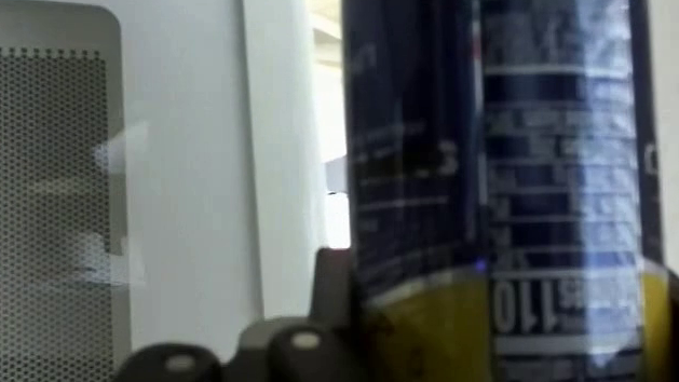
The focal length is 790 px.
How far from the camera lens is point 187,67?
0.23 m

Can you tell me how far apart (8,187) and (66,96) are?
0.03 meters

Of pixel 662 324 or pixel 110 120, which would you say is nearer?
pixel 662 324

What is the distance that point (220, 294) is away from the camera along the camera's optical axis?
0.21 m

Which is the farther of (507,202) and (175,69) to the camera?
(175,69)

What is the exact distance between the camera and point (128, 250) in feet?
0.69

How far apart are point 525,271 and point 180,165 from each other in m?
0.13

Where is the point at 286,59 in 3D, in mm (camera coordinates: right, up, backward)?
(-16, 39, -237)

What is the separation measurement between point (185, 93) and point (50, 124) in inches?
1.49

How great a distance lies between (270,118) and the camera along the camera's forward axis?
232 mm

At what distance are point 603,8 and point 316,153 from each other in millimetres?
124

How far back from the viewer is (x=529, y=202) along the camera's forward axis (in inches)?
4.67

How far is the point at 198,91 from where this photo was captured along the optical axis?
8.90 inches

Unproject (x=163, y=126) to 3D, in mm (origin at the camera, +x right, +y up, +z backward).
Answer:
(-49, 18, -220)

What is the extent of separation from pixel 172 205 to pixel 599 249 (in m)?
0.13

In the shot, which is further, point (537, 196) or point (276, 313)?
point (276, 313)

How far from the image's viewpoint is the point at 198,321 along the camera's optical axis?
211 mm

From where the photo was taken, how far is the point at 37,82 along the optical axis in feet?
0.72

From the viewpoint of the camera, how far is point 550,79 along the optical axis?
12.0 centimetres

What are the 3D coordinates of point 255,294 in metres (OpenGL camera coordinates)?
(-0.023, -0.029, -0.218)

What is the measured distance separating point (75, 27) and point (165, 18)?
0.03 metres
